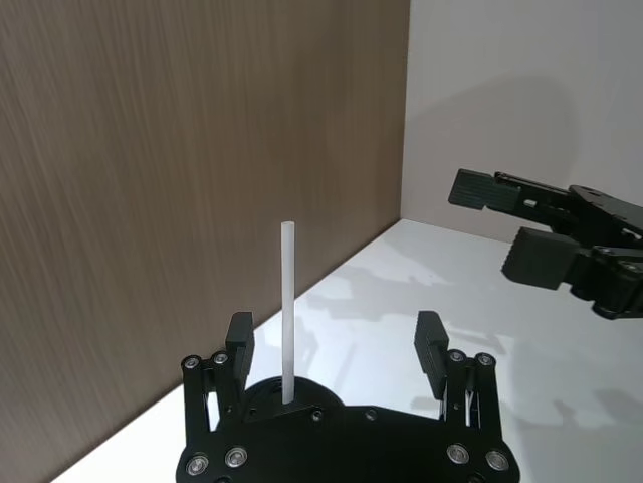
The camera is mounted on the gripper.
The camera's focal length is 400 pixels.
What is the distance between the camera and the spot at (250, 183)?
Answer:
~17 inches.
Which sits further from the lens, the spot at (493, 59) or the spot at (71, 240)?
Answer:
The spot at (493, 59).
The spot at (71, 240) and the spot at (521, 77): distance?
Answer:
~24 inches.
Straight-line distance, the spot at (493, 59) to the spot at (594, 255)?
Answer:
~22 inches.
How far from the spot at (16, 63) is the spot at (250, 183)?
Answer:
~9 inches.
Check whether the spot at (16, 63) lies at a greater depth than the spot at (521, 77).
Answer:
No.
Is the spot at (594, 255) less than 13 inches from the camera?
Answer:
Yes.
